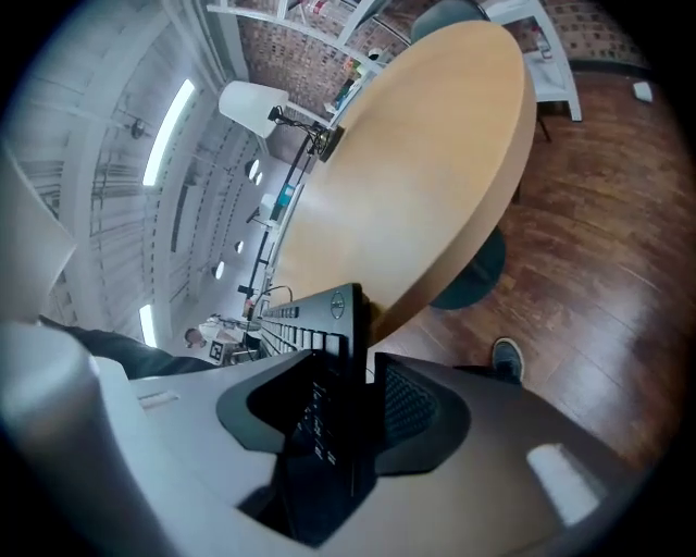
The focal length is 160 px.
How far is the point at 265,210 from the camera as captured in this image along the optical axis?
215.5 cm

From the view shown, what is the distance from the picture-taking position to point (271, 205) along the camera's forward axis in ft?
7.009

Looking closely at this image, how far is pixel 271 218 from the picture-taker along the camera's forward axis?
76.09 inches
